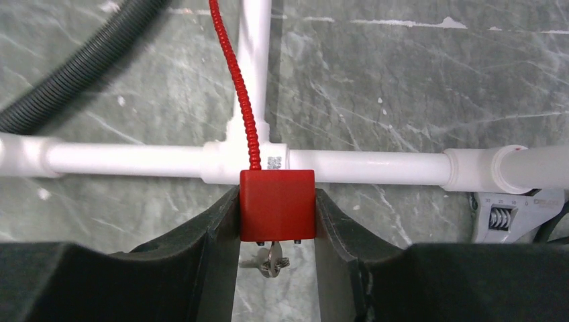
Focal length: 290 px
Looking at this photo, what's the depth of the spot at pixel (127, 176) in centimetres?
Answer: 25.4 centimetres.
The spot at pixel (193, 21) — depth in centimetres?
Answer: 25.9 centimetres.
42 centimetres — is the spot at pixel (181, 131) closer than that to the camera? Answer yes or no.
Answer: Yes.
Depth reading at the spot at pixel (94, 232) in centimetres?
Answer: 25.2 centimetres.
